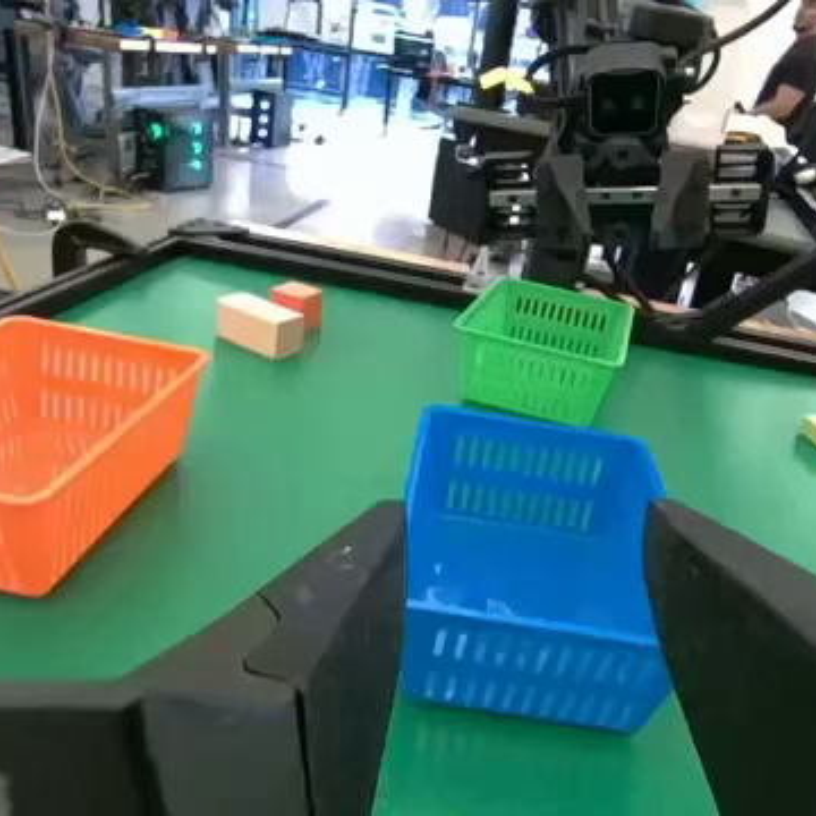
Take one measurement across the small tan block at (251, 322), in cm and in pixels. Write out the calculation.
Real span ≈ 6.7 cm
Opposite edges: (217, 309), (301, 342)
Span in the image = sqrt((301 - 217)^2 + (342 - 309)^2) = 90 px
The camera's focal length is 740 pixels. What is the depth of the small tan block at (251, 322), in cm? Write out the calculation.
Distance from the camera = focal length * real span / span in the image = 740 * 6.7 / 90 = 55.1 cm
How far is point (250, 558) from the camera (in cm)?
33.1
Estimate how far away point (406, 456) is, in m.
0.433
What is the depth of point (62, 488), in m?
0.274
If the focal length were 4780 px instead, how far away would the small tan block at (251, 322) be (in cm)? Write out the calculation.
Distance from the camera = focal length * real span / span in the image = 4780 * 6.7 / 90 = 355.8 cm
